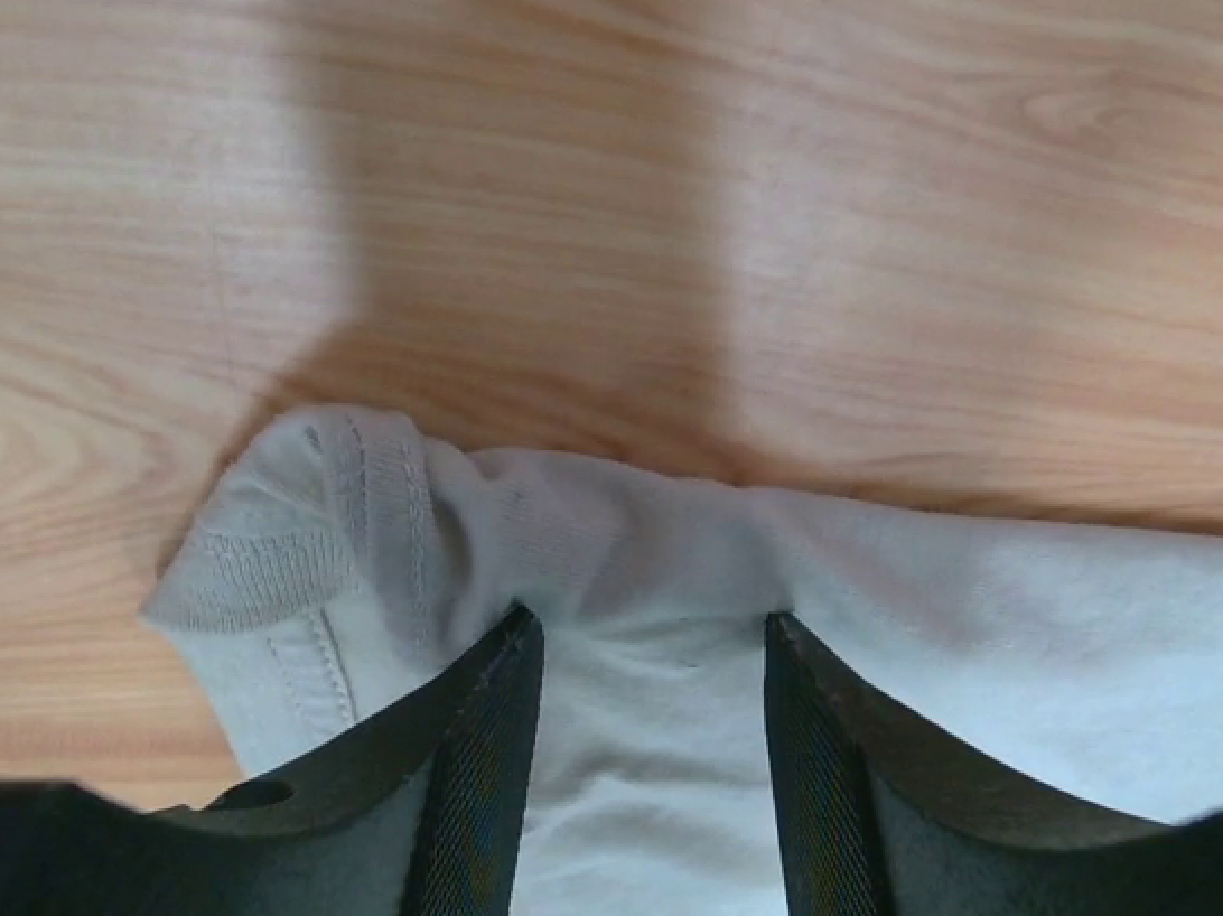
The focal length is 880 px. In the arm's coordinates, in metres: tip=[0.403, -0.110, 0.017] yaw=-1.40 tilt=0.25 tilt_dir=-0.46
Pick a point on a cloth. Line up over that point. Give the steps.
Cloth: pixel (1168, 677)
Going straight down, the gripper lands at: (651, 630)
Offset right in the image ≈ 0.108 m
Offset up in the image ≈ -0.030 m
Image right, in the arm's axes = (cos(yaw), sin(yaw)) = (cos(-1.40), sin(-1.40)) = (0.170, -0.985)
Image up, in the arm's axes = (-sin(yaw), cos(yaw)) = (0.985, 0.170)
Move = offset right · image right + offset up · image up = 0.108 · (0.170, -0.985) + (-0.030) · (0.985, 0.170) = (-0.011, -0.111) m
New position = tip + move = (0.403, -0.110) + (-0.011, -0.111) = (0.392, -0.221) m
Length of the move = √((-0.011)² + (-0.111)²) = 0.112 m
Lined up before the move (within 0.02 m)? 0.112 ≥ 0.02, so no
